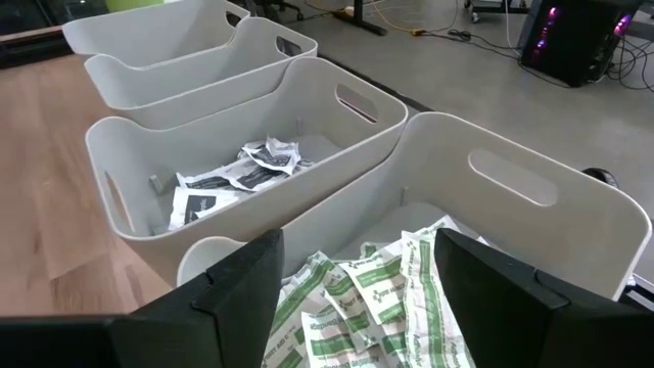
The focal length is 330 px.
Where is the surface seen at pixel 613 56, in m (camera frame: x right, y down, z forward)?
(1.868, -0.853, 2.203)

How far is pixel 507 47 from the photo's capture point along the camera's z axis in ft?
8.824

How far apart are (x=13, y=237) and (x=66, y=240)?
4.5 cm

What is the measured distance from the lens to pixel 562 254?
197mm

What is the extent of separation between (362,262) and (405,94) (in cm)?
210.3

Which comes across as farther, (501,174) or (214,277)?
(501,174)

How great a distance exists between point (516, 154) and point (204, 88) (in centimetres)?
23.3

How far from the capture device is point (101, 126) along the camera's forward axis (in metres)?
0.229

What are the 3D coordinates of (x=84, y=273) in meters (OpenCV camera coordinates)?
(-0.178, 0.063, 0.234)

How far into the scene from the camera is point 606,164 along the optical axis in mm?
1582

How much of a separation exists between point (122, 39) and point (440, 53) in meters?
2.588

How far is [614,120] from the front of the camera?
6.089 feet

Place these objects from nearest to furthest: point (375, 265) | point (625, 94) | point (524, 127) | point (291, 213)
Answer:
1. point (375, 265)
2. point (291, 213)
3. point (524, 127)
4. point (625, 94)

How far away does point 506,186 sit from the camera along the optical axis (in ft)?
0.701

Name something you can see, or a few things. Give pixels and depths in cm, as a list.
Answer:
- green-and-white strips [378,291]: 16.2 cm

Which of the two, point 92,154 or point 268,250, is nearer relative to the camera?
point 268,250

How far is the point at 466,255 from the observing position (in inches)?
3.35

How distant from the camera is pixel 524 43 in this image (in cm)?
241.5
